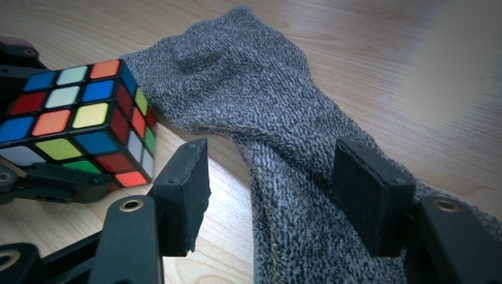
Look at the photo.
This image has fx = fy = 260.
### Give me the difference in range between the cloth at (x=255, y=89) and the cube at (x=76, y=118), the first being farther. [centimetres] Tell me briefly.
Around 2.8 cm deeper.

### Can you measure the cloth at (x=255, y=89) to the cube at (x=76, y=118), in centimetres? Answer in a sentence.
It's about 9.5 cm.

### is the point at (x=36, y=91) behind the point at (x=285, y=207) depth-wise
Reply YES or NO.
YES

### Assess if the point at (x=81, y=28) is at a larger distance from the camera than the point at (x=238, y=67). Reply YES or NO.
YES

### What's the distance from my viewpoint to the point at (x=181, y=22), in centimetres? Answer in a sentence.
I'd estimate 27.9 cm.

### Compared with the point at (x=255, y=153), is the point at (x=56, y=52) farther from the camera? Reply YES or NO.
YES

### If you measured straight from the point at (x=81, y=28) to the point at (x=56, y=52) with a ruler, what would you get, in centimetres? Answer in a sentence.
My estimate is 4.7 cm.

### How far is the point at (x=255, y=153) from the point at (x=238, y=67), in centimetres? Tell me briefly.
7.2 cm or so.

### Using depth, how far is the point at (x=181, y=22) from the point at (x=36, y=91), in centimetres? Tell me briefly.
Approximately 17.8 cm.

